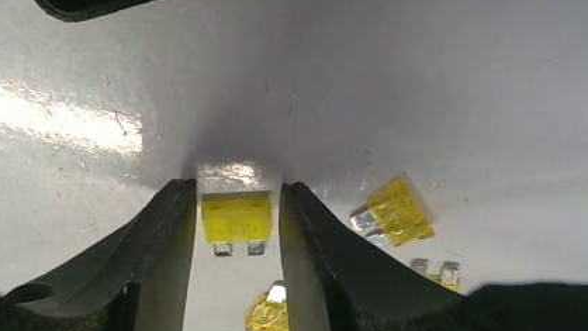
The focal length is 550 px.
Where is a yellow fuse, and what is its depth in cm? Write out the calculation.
Position in the image: (235, 217)
Endpoints: (203, 225), (271, 222)
Span in pixels = sqrt((271 - 203)^2 + (225 - 222)^2) = 68 px
Physical span ≈ 1.8 cm
Depth = focal length * physical span / span in pixels = 550 * 1.8 / 68 = 14.6 cm
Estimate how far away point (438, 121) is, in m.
0.14
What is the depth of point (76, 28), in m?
0.13
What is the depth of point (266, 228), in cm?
14.7
